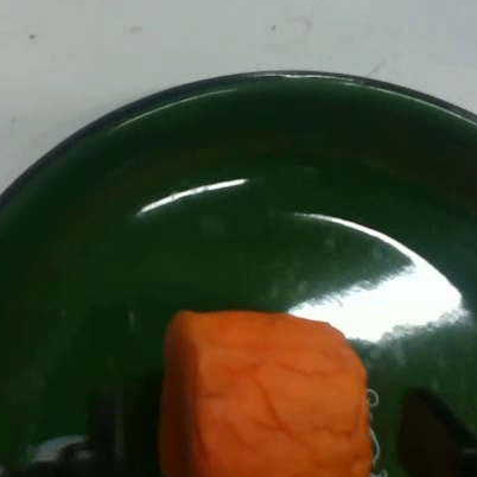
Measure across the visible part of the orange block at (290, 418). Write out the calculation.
Real size: about 5.8 cm
Endpoints: (160, 418), (369, 418)
Apparent size = 369 - 160 = 209 px
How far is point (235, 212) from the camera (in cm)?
23.9
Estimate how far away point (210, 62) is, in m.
0.256
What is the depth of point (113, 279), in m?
0.231
